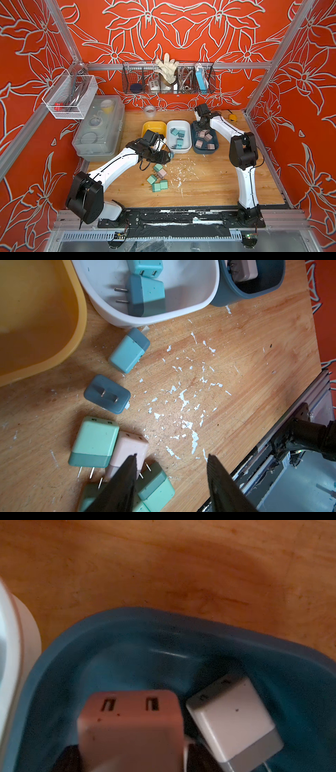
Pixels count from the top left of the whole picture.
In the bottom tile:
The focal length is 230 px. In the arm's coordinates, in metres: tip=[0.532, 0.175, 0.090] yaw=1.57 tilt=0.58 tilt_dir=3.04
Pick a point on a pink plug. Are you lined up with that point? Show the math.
Pink plug: pixel (129, 731)
Where the gripper would land: (135, 757)
Gap right in the picture ≈ -0.003 m
Gap up in the picture ≈ 0.014 m
Picture right, in the arm's axes = (cos(yaw), sin(yaw)) = (cos(1.57), sin(1.57)) = (0.001, 1.000)
Picture up, in the arm's axes = (-sin(yaw), cos(yaw)) = (-1.000, 0.001)
Move = gap right × picture right + gap up × picture up = -0.003 × (0.001, 1.000) + 0.014 × (-1.000, 0.001) = (-0.014, -0.003) m
New position = tip + move = (0.532, 0.175) + (-0.014, -0.003) = (0.518, 0.172) m
Length of the move = √((-0.014)² + (-0.003)²) = 0.014 m
Lined up (within 0.02 m)? 0.014 < 0.02, so yes
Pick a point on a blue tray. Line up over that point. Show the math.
Blue tray: pixel (312, 674)
Where the gripper would land: (135, 757)
Gap right in the picture ≈ 0.087 m
Gap up in the picture ≈ 0.030 m
Picture right, in the arm's axes = (cos(yaw), sin(yaw)) = (cos(1.57), sin(1.57)) = (0.001, 1.000)
Picture up, in the arm's axes = (-sin(yaw), cos(yaw)) = (-1.000, 0.001)
Move = gap right × picture right + gap up × picture up = 0.087 × (0.001, 1.000) + 0.030 × (-1.000, 0.001) = (-0.030, 0.087) m
New position = tip + move = (0.532, 0.175) + (-0.030, 0.087) = (0.502, 0.262) m
Length of the move = √((-0.030)² + 0.087²) = 0.092 m
Lined up already (within 0.02 m)? 0.092 ≥ 0.02, so no
